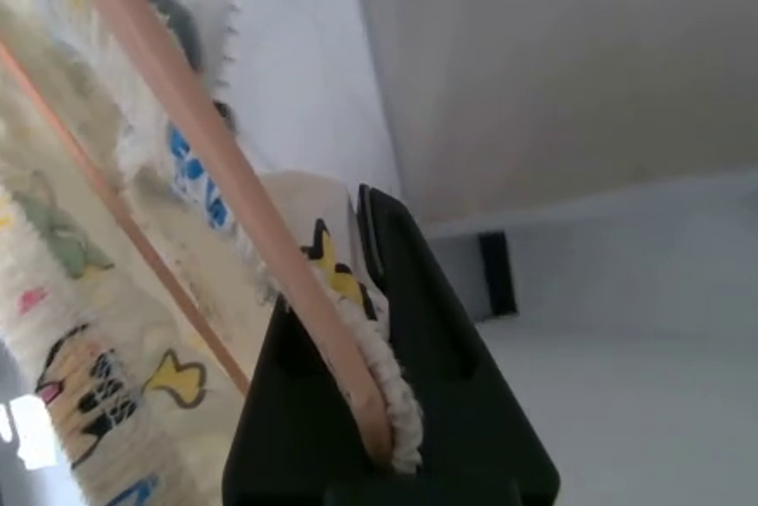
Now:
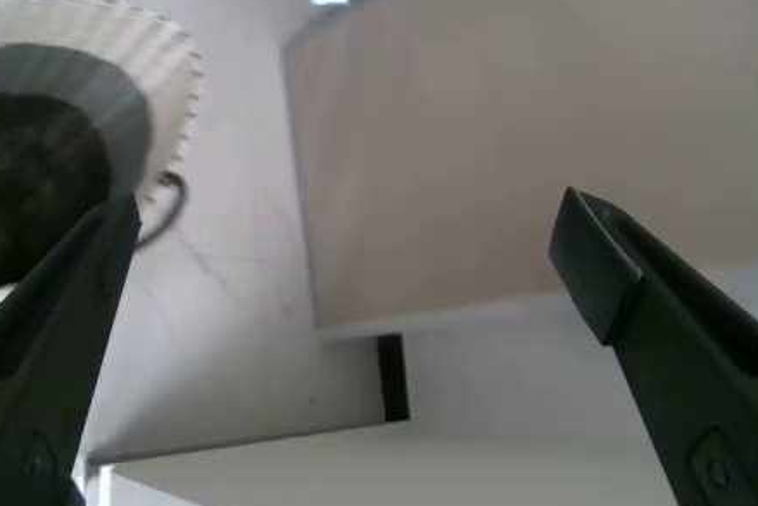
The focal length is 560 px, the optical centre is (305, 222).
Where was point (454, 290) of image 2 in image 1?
[561, 181]
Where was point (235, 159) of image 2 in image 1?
[304, 59]
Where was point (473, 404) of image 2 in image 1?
[588, 299]
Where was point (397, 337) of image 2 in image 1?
[501, 235]
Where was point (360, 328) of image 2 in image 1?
[456, 227]
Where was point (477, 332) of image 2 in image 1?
[590, 221]
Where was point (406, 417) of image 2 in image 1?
[514, 310]
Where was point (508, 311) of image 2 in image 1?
[626, 202]
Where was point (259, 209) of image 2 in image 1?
[337, 110]
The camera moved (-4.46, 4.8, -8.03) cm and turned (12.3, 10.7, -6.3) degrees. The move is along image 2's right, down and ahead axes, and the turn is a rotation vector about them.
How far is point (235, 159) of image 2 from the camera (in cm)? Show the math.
Same point in image 1: (304, 59)
Lens distortion: small
Without the rotation = (304, 59) rotated by (-12.3, -10.7, 6.3) degrees = (211, 177)
Parallax in x = 211 − 235 = -24 px
Pixels from centre = 211 − 305 = -94 px
Depth = (focal length × move right − pixels from centre × move ahead) / parallax = (560 × (-4.46) − (-94) × (-8.03)) / (-24) = (-2497.6 − 754.82) / (-24) = -3252.42 / (-24) = 135.5 cm
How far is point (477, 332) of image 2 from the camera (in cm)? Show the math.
Same point in image 1: (590, 221)
Lens distortion: small
Without the rotation = (590, 221) rotated by (-12.3, -10.7, 6.3) degrees = (466, 363)
Parallax in y = 363 − 332 = 31 px
Pixels from centre = 363 − 222 = 141 px
Depth = (focal length × move down − pixels from centre × move ahead) / parallax = (560 × 4.8 − 141 × (-8.03)) / 31 = (2688 − (-1132.23)) / 31 = 3820.23 / 31 = 123.2 cm
